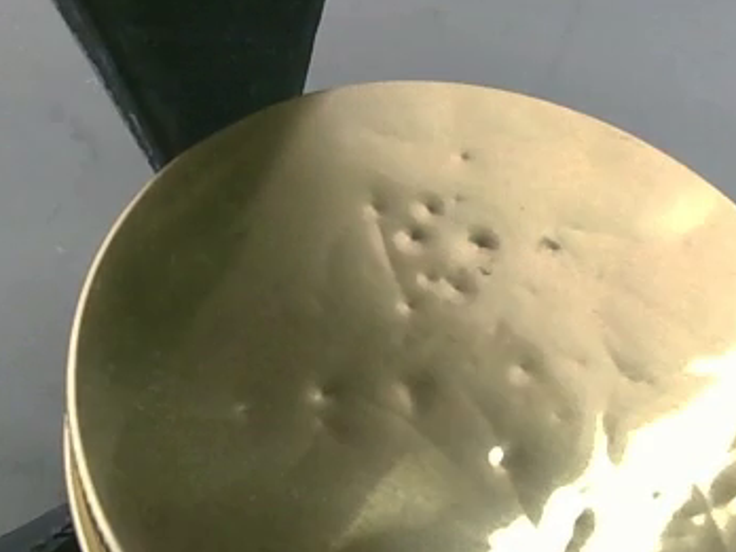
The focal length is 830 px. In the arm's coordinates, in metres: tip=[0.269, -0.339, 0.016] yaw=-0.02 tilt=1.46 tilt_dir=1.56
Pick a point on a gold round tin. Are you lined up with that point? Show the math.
Gold round tin: at (447, 364)
Where the gripper would land if lowered vertically: (398, 492)
Gap right in the picture ~ 0.008 m
Gap up in the picture ~ -0.020 m, after correcting for the viewing angle (in raw pixels, the point is above the landing spot)
Picture right, in the arm's axes = (cos(yaw), sin(yaw)) = (cos(-0.02), sin(-0.02)) = (1.000, -0.020)
Picture up, in the arm's axes = (-sin(yaw), cos(yaw)) = (0.020, 1.000)
Move = gap right * picture right + gap up * picture up = 0.008 * (1.000, -0.020) + (-0.020) * (0.020, 1.000) = (0.008, -0.020) m
New position = tip + move = (0.269, -0.339) + (0.008, -0.020) = (0.277, -0.359) m
Length of the move = sqrt(0.008**2 + (-0.020)**2) = 0.022 m
Lined up (within 0.02 m)? 0.022 >= 0.02, so no
